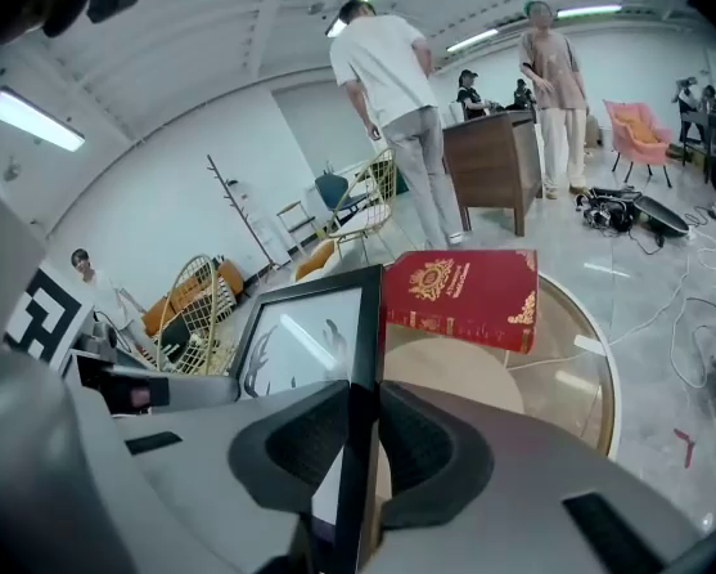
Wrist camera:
<question>Looking at this photo, is the spot at (293, 170) or the spot at (507, 300) farther from where the picture was taken?</question>
<answer>The spot at (293, 170) is deeper.</answer>
<question>Looking at this photo, is the spot at (487, 216) or the spot at (306, 119) farther from where the picture was taken?</question>
<answer>The spot at (306, 119) is deeper.</answer>
<question>Looking at this photo, is the spot at (324, 220) or the spot at (202, 240) farther from where the picture was taken?</question>
<answer>The spot at (324, 220) is deeper.</answer>
<question>distance from camera to the spot at (323, 258), in cm?</question>
<answer>Somewhere near 130cm.</answer>
<question>Estimate how far the spot at (306, 119) lies from the spot at (202, 240) in the physical scene. Measure in cm.</question>
<answer>I'd say 262cm.</answer>
